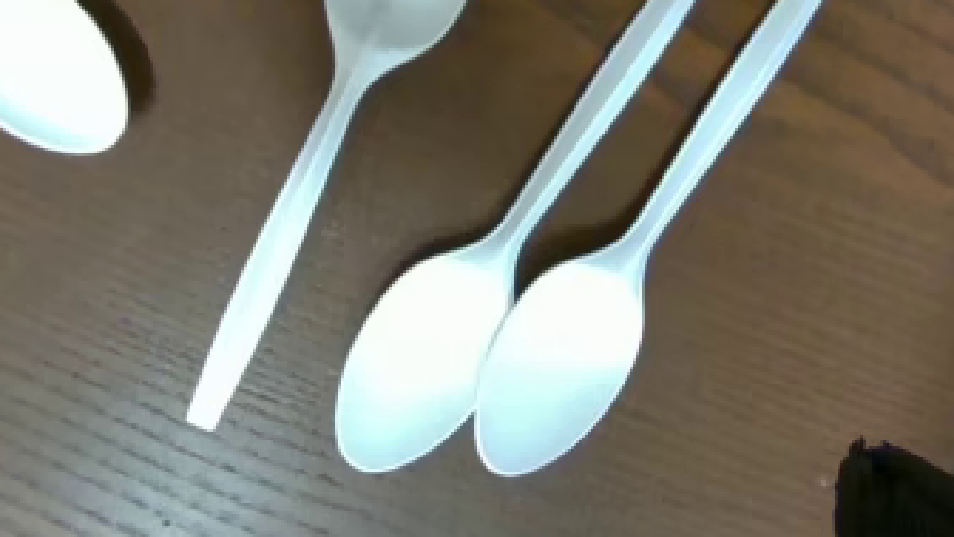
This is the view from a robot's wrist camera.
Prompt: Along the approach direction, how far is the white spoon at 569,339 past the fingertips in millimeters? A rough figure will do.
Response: ~125 mm

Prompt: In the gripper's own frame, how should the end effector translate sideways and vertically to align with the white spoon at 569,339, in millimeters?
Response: right by 46 mm, then down by 73 mm

